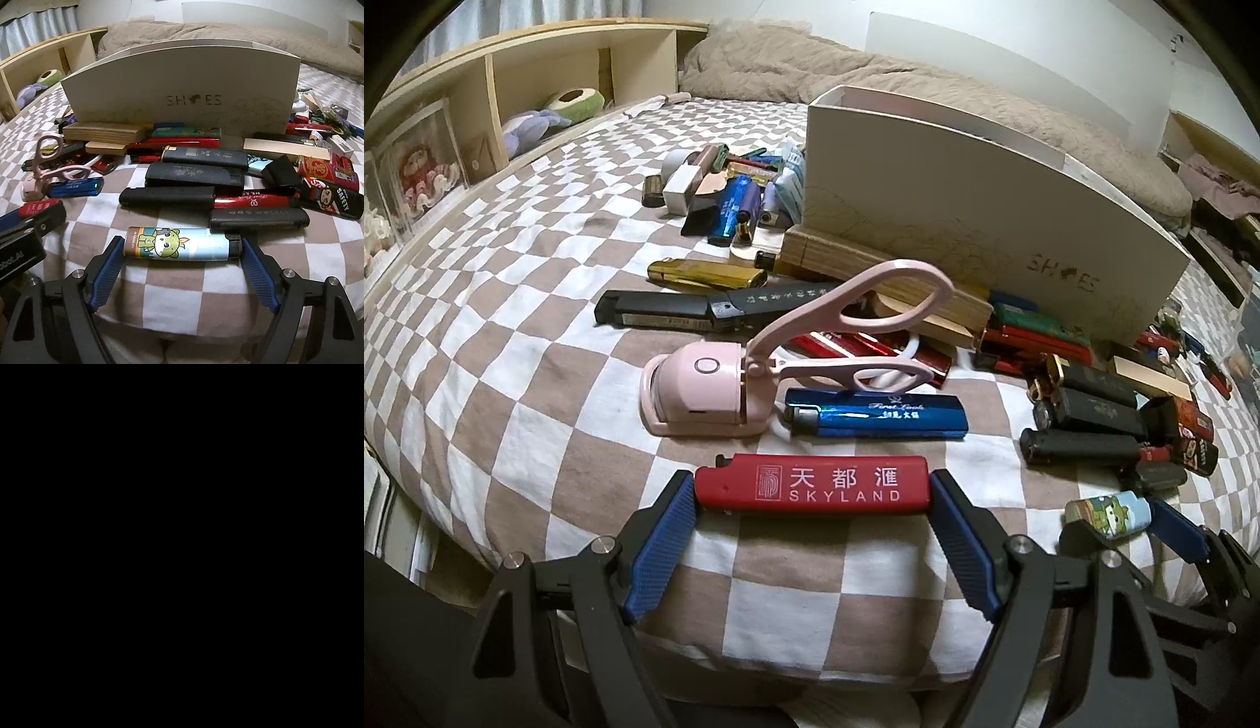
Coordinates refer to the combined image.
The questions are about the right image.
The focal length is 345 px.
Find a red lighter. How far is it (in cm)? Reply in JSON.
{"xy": [812, 484], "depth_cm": 10.5}
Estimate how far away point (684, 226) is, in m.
0.228
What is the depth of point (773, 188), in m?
0.252
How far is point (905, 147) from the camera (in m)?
0.142
